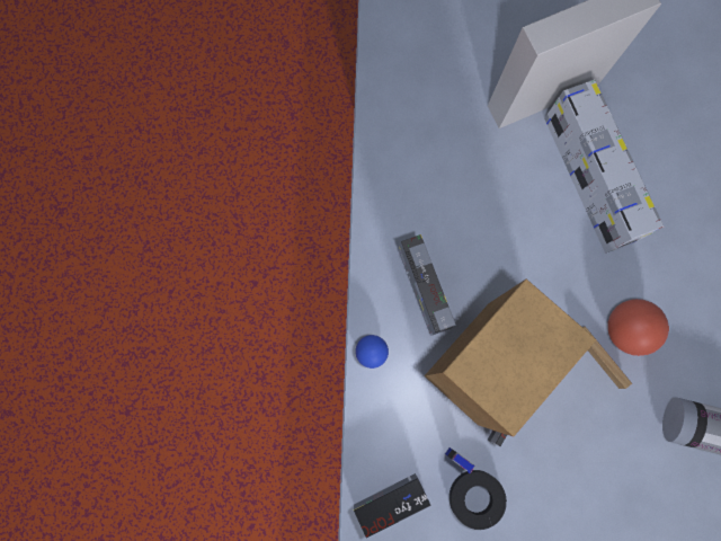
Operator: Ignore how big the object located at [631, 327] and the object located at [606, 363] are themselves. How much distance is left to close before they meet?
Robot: ~1.3 cm.
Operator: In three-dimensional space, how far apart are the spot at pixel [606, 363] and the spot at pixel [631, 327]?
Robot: ~5.7 cm.
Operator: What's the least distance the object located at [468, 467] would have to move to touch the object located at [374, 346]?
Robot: ~12.5 cm.
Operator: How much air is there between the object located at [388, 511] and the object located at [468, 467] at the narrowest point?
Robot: ~4.2 cm.
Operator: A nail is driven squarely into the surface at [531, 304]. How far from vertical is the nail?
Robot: ~0 deg.
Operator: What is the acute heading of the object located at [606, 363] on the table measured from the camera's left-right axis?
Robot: ~53 deg.
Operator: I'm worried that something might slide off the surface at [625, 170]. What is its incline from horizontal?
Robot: ~0 deg.
